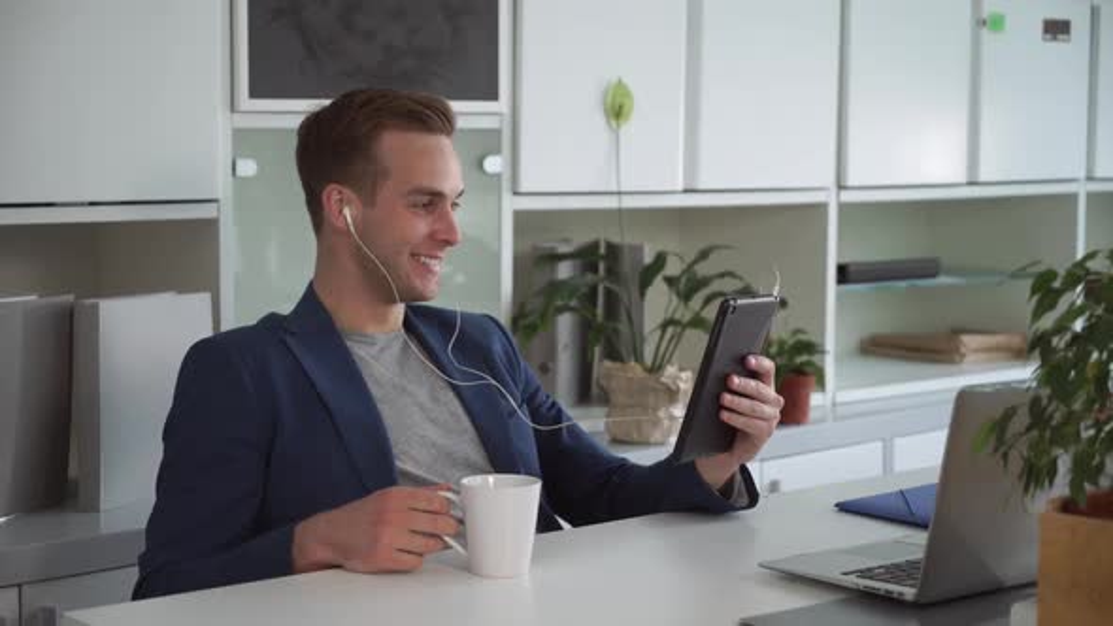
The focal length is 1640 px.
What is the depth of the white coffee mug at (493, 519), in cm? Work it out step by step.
Endpoints: (495, 473), (495, 578)
True span ≈ 11.4 cm
Span in the image = 578 - 473 = 105 px
Depth = focal length × true span / span in the image = 1640 × 11.4 / 105 = 178.1 cm
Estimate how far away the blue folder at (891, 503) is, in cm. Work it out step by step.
Endpoints: (834, 507), (936, 487)
True span ≈ 14.0 cm
Span in the image = √((936 - 834)² + (507 - 487)²) = 104 px
Depth = focal length × true span / span in the image = 1640 × 14.0 / 104 = 220.8 cm
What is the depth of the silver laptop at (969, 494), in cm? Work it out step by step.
Endpoints: (761, 564), (1037, 562)
True span ≈ 29.2 cm
Span in the image = √((1037 - 761)² + (564 - 562)²) = 276 px
Depth = focal length × true span / span in the image = 1640 × 29.2 / 276 = 173.5 cm
